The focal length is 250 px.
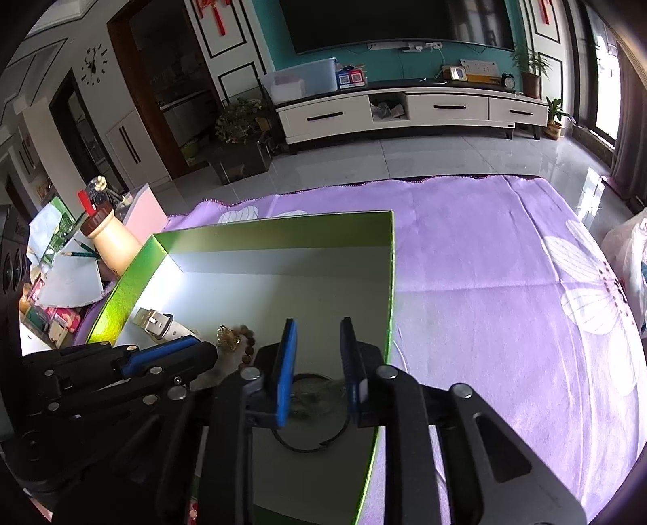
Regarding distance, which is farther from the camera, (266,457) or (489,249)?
(489,249)

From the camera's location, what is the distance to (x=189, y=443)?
0.171 feet

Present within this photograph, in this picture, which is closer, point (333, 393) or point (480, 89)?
point (333, 393)

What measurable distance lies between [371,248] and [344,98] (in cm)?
151.3

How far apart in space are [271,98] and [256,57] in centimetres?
47.5

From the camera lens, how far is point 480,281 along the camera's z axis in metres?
0.194

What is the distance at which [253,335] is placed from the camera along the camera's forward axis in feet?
0.706

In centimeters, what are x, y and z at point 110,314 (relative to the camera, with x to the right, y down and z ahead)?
(-22.8, 5.7, 19.5)

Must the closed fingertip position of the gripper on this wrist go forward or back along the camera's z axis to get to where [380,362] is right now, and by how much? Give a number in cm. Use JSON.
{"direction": "back", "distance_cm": 4.1}

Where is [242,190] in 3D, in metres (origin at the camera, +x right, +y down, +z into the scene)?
(-0.507, -0.472, 1.516)

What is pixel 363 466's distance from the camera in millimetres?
120

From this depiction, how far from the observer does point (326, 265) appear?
229 millimetres

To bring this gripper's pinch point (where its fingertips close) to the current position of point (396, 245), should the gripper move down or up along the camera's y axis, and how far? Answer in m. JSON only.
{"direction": "up", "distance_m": 0.055}

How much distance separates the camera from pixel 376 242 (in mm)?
194

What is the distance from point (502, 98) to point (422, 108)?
2.065ft

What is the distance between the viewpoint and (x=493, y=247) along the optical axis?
215mm

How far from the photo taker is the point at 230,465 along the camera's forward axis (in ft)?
0.130

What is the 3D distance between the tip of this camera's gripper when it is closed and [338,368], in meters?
0.065

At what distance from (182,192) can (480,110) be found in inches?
95.07

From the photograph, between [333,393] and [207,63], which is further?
[207,63]

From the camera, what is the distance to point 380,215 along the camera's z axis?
0.576ft

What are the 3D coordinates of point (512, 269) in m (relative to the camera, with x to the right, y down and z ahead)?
(0.188, 0.007, 0.190)

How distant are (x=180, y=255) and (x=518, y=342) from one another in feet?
1.197

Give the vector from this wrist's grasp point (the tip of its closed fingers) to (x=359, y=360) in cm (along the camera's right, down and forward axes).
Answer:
(1.3, -0.1, -4.3)

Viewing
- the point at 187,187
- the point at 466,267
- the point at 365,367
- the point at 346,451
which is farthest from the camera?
the point at 187,187

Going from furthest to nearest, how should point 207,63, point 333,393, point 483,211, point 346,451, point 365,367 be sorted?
point 207,63
point 483,211
point 333,393
point 346,451
point 365,367

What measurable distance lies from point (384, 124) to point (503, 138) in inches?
37.16
